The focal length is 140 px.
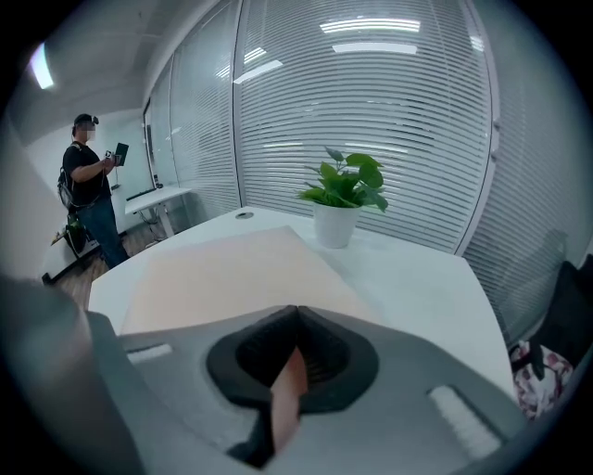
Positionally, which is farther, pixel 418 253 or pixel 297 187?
pixel 297 187

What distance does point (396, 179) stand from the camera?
1.271 feet

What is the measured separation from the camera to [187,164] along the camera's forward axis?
0.964 m

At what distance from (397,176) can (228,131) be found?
84.5 cm

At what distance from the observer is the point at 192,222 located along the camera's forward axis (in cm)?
138.7

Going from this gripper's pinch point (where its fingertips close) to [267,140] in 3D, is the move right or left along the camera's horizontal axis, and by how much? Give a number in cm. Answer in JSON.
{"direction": "left", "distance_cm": 13.0}

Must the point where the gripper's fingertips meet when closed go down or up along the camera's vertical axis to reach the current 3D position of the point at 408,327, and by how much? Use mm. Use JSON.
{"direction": "down", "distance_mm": 72}

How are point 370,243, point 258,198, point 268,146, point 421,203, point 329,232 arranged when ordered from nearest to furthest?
point 329,232, point 370,243, point 421,203, point 268,146, point 258,198

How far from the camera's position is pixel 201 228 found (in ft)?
1.301

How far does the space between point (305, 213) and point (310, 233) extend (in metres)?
0.275

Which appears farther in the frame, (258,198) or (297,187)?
(258,198)

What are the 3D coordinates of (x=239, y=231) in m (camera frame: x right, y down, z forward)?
(-0.164, -0.016, 0.380)

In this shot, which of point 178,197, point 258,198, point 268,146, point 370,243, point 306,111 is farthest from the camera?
point 178,197

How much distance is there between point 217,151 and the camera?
0.724 m

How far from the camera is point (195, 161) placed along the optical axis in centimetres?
89.0

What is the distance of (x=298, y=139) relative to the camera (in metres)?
0.495

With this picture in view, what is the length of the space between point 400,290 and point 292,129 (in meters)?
0.634

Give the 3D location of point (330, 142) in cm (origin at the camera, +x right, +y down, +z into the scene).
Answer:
(12.0, -34.3, 44.4)

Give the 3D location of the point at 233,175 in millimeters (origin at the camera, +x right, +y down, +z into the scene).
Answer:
(-362, -350, 725)

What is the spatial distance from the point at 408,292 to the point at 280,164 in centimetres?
63.4

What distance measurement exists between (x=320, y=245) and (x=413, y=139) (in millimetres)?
443

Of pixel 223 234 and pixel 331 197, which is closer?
pixel 331 197

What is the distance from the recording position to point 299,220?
1.473 feet

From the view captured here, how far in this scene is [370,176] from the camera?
0.241m

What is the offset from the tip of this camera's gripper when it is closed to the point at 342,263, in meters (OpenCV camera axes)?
(0.095, 0.000, 0.157)

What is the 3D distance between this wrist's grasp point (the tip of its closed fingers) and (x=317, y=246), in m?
0.221

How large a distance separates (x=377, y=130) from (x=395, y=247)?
0.371 m
